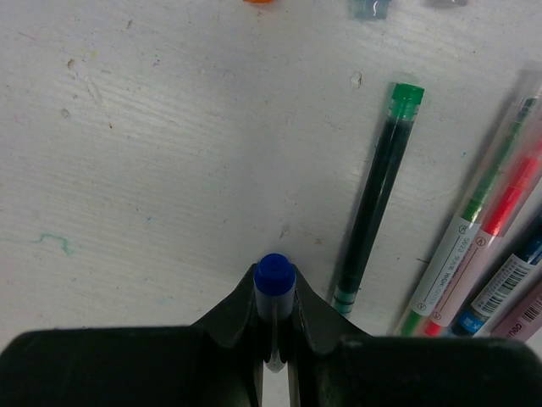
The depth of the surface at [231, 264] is 151 millimeters.
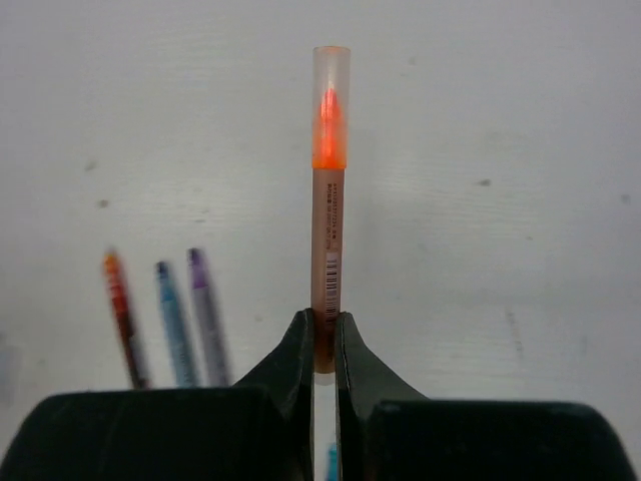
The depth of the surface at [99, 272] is 268 millimeters.
